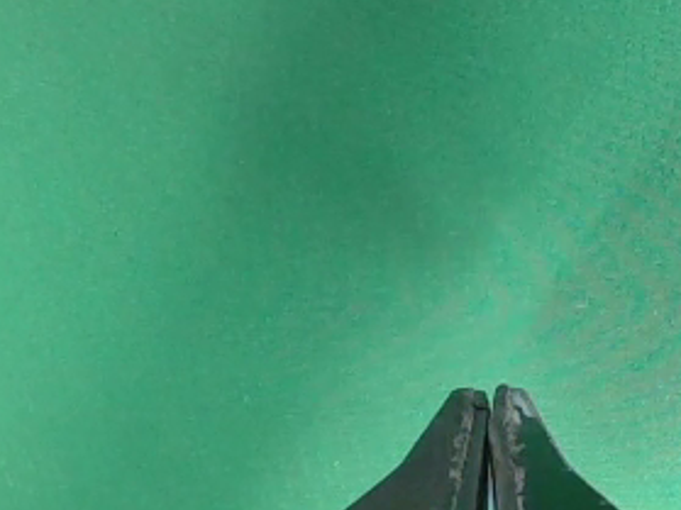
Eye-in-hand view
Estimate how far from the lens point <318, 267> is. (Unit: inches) The depth is 7.1 inches.
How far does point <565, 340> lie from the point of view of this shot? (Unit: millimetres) 171 millimetres, roughly.
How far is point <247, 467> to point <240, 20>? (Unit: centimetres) Best guess: 9.4 centimetres.
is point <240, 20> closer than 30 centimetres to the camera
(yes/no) Yes
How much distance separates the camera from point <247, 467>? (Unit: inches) That's 8.1 inches.
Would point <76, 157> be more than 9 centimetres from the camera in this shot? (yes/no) Yes
